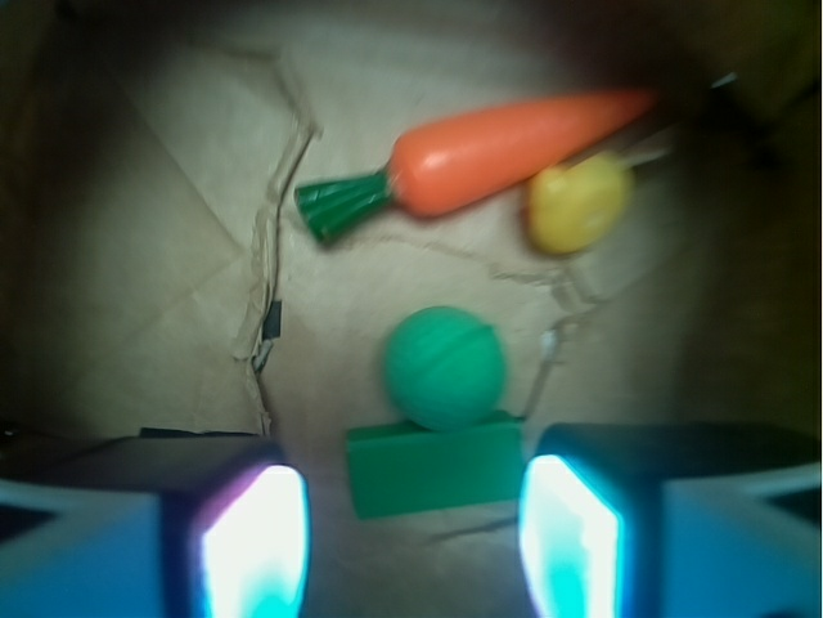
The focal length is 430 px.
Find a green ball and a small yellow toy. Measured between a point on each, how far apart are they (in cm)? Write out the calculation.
Green ball: pixel (445, 367), depth ≈ 12.5 cm
Small yellow toy: pixel (580, 204), depth ≈ 13.1 cm
Offset across the image ≈ 6.6 cm
Depth offset = 13.1 - 12.5 = 0.6 cm
Straight-line distance = √(offset across the image² + depth offset²) = √(6.6² + 0.6²) = 6.6 cm
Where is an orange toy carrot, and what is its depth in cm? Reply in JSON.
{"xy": [515, 151], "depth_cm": 13.4}
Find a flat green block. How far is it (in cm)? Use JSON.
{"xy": [435, 466], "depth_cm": 14.4}
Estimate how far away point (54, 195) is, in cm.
14.0
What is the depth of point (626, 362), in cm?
15.6
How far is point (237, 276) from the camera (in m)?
0.146
